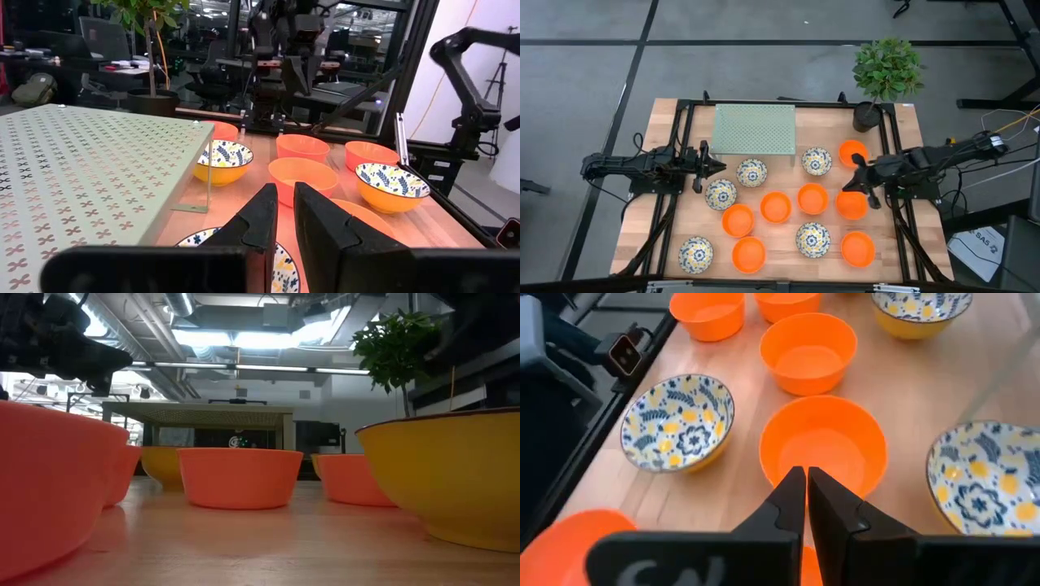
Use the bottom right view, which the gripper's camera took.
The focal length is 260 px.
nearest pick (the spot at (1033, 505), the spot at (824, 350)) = spot at (1033, 505)
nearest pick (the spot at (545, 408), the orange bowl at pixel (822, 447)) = orange bowl at pixel (822, 447)
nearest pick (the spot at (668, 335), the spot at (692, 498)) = spot at (692, 498)
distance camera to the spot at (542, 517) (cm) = 28.8
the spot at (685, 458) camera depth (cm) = 29.5
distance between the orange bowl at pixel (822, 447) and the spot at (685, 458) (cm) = 15.4
